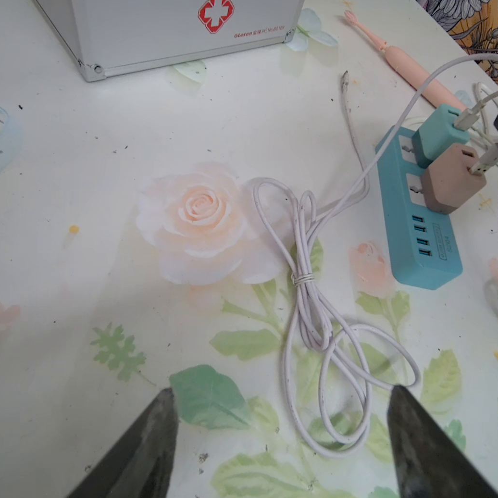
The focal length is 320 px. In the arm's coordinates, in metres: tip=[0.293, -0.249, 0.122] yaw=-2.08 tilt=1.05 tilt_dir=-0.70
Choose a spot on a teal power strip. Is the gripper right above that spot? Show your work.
Teal power strip: pixel (427, 266)
Spot straight below the gripper: (225, 423)
Offset right in the picture ~ 0.154 m
Offset up in the picture ~ 0.106 m
Picture right, in the arm's axes = (cos(yaw), sin(yaw)) = (cos(-2.08), sin(-2.08)) = (-0.487, -0.873)
Picture up, in the arm's axes = (-sin(yaw), cos(yaw)) = (0.873, -0.487)
Move = offset right * picture right + offset up * picture up = 0.154 * (-0.487, -0.873) + 0.106 * (0.873, -0.487) = (0.018, -0.186) m
Target = tip + move = (0.293, -0.249) + (0.018, -0.186) = (0.311, -0.435) m
Length of the move = sqrt(0.018**2 + (-0.186)**2) = 0.187 m
Lined up (within 0.02 m)? 0.187 >= 0.02, so no
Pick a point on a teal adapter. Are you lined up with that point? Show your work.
Teal adapter: pixel (436, 134)
Spot straight below the gripper: (225, 423)
Offset right in the picture ~ 0.171 m
Offset up in the picture ~ 0.223 m
Picture right, in the arm's axes = (cos(yaw), sin(yaw)) = (cos(-2.08), sin(-2.08)) = (-0.487, -0.873)
Picture up, in the arm's axes = (-sin(yaw), cos(yaw)) = (0.873, -0.487)
Move = offset right * picture right + offset up * picture up = 0.171 * (-0.487, -0.873) + 0.223 * (0.873, -0.487) = (0.111, -0.258) m
Target = tip + move = (0.293, -0.249) + (0.111, -0.258) = (0.404, -0.507) m
Length of the move = sqrt(0.111**2 + (-0.258)**2) = 0.281 m
Lined up (within 0.02 m)? 0.281 >= 0.02, so no
